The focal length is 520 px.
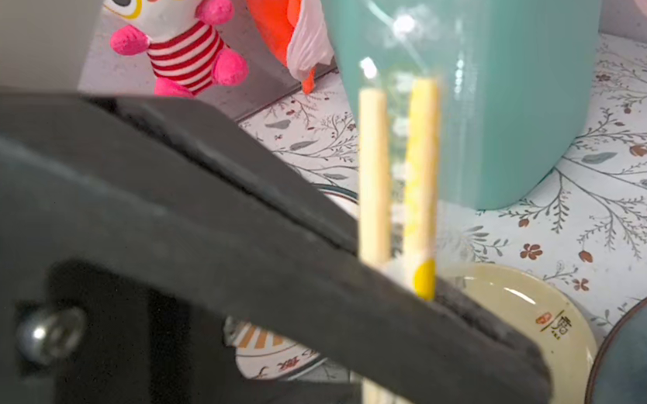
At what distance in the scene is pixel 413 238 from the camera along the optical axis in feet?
0.26

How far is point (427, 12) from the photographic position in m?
0.33

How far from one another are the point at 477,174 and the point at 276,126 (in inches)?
11.68

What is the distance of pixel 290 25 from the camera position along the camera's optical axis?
654 millimetres

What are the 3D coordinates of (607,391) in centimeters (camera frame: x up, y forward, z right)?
(-9.6, 26.2, 15.5)

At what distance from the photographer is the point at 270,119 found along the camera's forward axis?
649 mm

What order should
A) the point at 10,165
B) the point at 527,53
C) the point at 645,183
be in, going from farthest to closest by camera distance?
the point at 645,183, the point at 527,53, the point at 10,165

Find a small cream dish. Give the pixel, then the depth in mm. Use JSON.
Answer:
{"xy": [534, 313], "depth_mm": 332}

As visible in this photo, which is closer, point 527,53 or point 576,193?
point 527,53

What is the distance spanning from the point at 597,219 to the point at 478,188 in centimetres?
9.7

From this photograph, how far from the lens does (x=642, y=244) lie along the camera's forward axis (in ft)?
1.17

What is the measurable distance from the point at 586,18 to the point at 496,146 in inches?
4.45

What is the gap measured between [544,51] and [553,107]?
6.0 cm

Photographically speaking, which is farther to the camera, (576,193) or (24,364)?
(576,193)

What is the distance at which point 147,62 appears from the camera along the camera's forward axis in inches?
25.97

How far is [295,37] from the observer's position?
0.42 metres

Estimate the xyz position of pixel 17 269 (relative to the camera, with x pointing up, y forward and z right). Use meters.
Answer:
(-0.008, 0.067, -0.035)

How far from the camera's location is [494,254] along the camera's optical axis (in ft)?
1.28

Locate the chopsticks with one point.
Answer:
(376,168)
